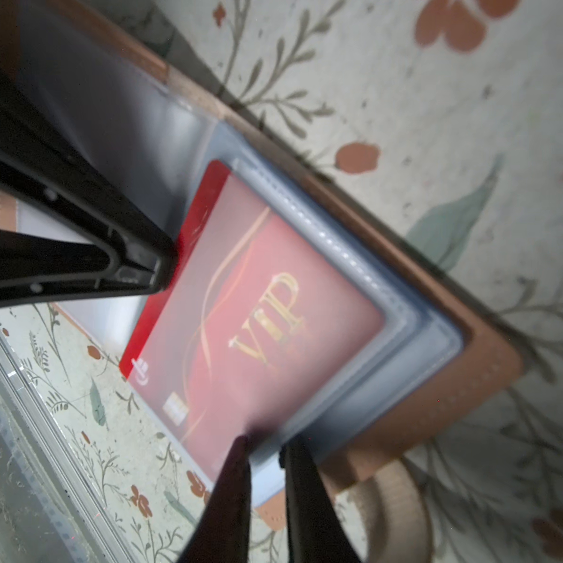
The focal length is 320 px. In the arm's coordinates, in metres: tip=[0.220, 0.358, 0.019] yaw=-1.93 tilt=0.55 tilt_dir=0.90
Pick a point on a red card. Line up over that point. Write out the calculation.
Red card: at (264, 312)
Going straight down, the gripper lands at: (267, 454)
Error right in the image: about 0.000 m
Error up in the image: about 0.044 m
Image right, in the arm's axes = (cos(yaw), sin(yaw)) = (cos(-1.93), sin(-1.93)) = (-0.352, -0.936)
Image up, in the arm's axes = (-sin(yaw), cos(yaw)) = (0.936, -0.352)
Move = error right * image right + error up * image up = 0.000 * (-0.352, -0.936) + 0.044 * (0.936, -0.352) = (0.041, -0.015) m
New position = tip + move = (0.220, 0.358) + (0.041, -0.015) = (0.261, 0.343) m
Length of the move = sqrt(0.041^2 + (-0.015)^2) = 0.044 m
Lined up already (within 0.02 m)? 0.044 >= 0.02, so no
